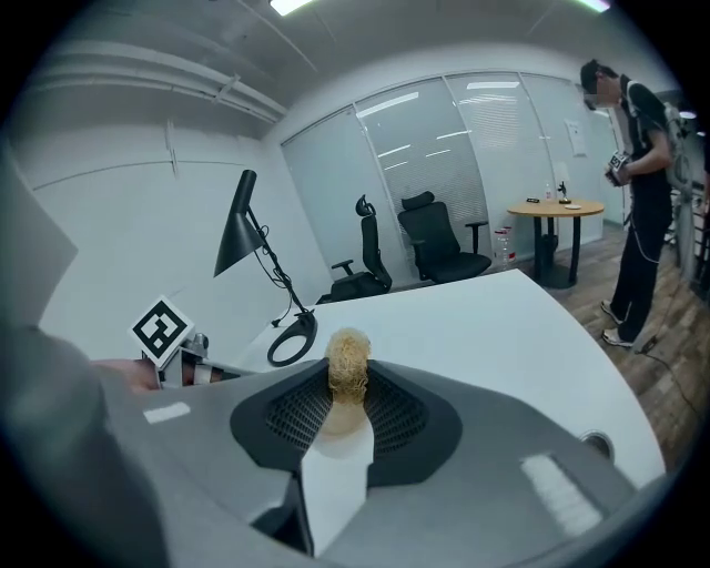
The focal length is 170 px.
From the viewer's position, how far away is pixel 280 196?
79.82 inches

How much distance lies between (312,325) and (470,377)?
1.366 ft

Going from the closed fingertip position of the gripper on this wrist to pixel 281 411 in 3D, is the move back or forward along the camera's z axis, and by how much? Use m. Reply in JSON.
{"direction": "back", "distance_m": 0.047}

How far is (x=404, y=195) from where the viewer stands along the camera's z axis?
173.1cm

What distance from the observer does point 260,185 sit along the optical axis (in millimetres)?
1758

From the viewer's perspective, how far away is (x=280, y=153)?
1.84 meters

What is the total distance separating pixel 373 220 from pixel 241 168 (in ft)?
5.57

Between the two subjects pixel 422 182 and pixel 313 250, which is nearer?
pixel 422 182

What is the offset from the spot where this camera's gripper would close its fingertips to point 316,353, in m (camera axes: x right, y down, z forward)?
(-0.081, 0.128, 0.285)

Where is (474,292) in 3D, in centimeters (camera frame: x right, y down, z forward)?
(32.1, 3.2, 38.6)

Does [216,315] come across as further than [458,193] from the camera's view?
No

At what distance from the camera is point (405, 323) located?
387 millimetres

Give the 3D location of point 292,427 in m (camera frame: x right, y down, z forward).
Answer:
(-0.028, 0.070, 0.062)

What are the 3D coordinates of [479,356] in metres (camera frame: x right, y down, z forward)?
(0.215, 0.129, 0.229)

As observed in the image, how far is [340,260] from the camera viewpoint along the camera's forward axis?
230.0 cm

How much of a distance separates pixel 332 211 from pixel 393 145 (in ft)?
3.46

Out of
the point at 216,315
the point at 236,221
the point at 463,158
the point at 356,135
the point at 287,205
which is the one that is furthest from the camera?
the point at 287,205

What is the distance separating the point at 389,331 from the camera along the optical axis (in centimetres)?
38.2

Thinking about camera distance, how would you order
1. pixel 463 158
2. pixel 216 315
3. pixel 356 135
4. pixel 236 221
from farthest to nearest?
pixel 356 135 > pixel 463 158 > pixel 216 315 > pixel 236 221

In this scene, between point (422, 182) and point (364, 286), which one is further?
point (422, 182)

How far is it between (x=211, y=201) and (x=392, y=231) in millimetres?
1952

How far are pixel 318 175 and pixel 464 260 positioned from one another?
1.88 m

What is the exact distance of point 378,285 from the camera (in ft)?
4.78

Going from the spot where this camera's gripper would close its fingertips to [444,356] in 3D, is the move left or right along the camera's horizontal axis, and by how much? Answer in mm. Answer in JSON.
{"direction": "right", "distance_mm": 171}

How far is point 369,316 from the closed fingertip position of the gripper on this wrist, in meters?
0.37

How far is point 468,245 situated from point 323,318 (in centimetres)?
194.5

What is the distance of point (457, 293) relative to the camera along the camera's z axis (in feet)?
1.35
